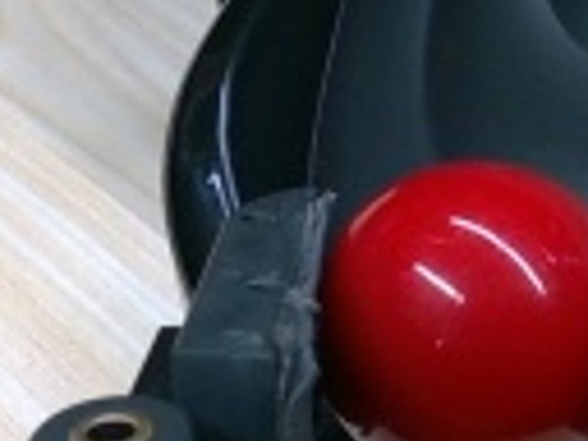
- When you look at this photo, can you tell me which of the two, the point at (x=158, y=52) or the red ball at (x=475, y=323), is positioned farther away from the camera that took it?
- The point at (x=158, y=52)
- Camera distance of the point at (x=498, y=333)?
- 8.6 centimetres
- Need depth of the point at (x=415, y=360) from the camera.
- 8.7 centimetres
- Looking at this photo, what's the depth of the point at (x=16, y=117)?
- 30.3 centimetres
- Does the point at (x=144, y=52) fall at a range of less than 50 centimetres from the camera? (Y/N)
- Y
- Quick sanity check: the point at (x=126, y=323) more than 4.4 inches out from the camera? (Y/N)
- Y
